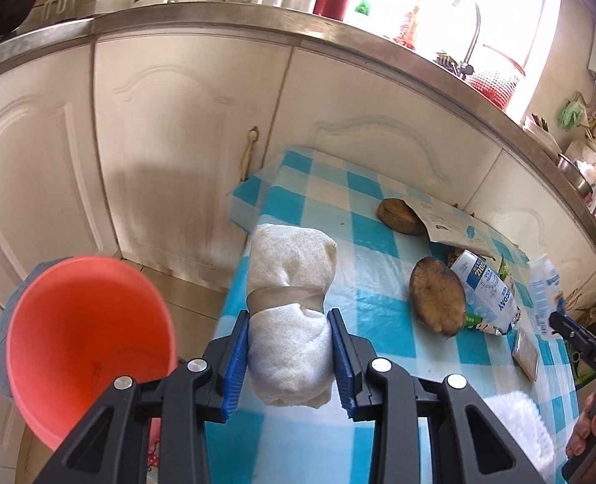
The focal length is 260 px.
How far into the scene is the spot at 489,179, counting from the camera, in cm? About 38.4 cm
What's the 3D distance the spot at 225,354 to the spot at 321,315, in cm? About 4.4 cm
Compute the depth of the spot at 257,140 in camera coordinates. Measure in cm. About 41.2 cm
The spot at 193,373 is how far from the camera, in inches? About 2.7 in
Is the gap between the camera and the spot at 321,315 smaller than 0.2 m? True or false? True
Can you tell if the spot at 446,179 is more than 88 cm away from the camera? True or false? False
